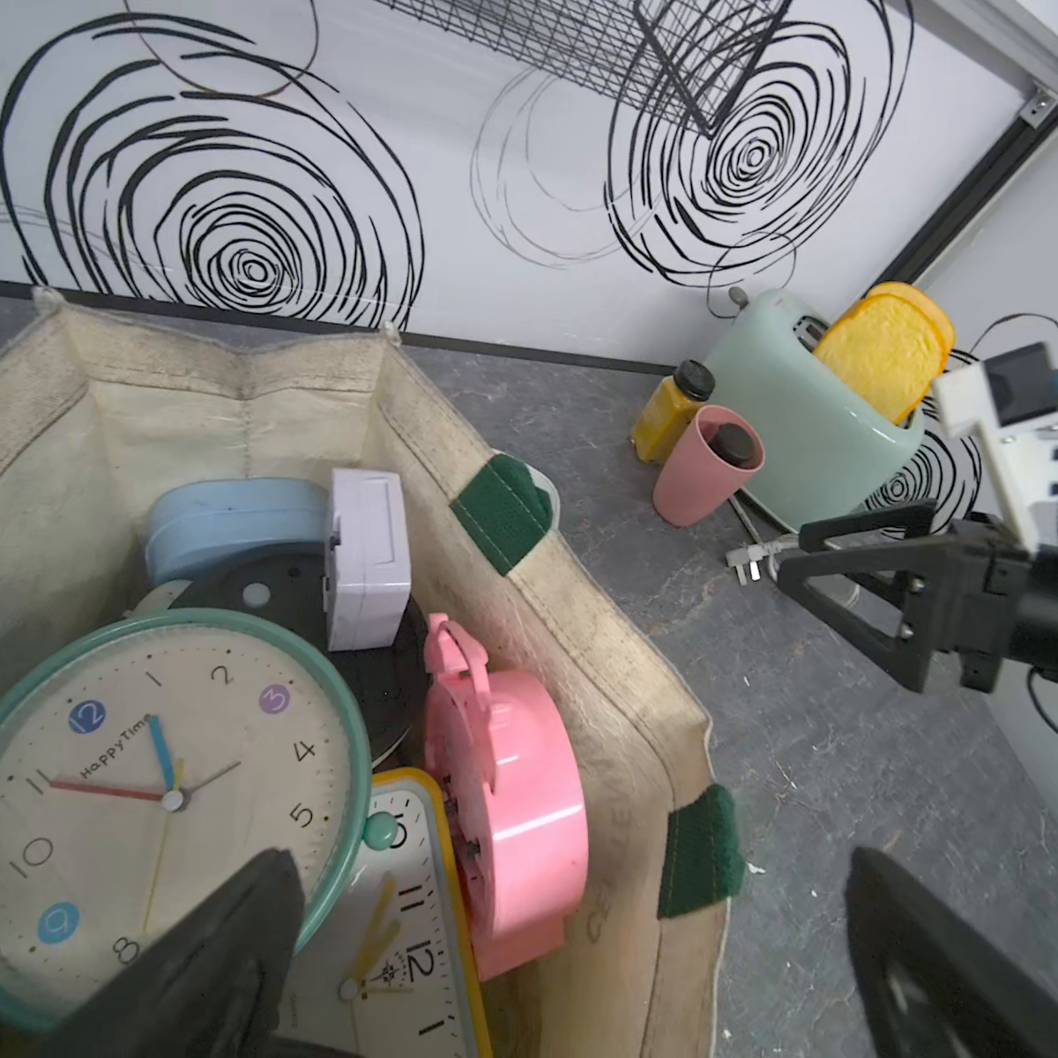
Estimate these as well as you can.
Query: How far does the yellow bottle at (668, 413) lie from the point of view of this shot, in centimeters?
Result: about 60.8 cm
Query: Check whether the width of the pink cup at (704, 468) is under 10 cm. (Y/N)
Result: Y
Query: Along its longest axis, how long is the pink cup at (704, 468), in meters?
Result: about 0.121 m
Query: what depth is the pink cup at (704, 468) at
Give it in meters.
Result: about 0.554 m
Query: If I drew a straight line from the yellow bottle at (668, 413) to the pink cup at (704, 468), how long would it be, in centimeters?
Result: about 8.4 cm
